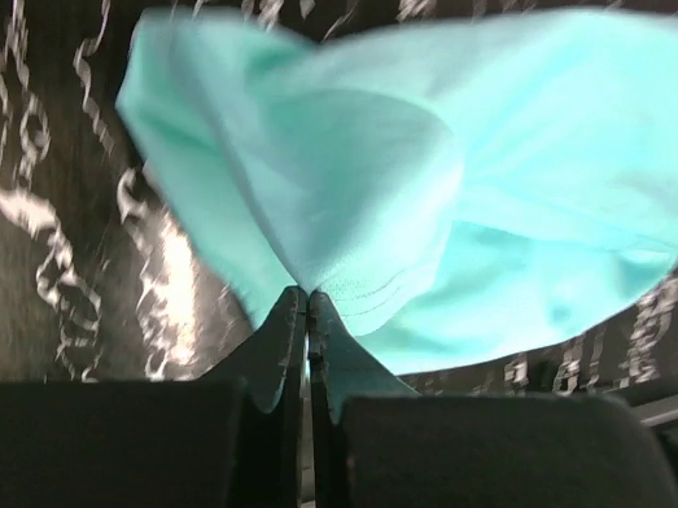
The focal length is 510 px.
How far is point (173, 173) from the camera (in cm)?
24.9
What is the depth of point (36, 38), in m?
0.227
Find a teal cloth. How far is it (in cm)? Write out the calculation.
Position in the image: (485, 183)
Opposite edges: (423, 24), (424, 370)
Apparent span = √((424 − 423)² + (370 − 24)²) = 346 px
Physical span ≈ 20.7 cm
Depth = focal length × physical span / apparent span = 510 × 20.7 / 346 = 30.5 cm
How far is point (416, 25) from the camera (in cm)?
31.2
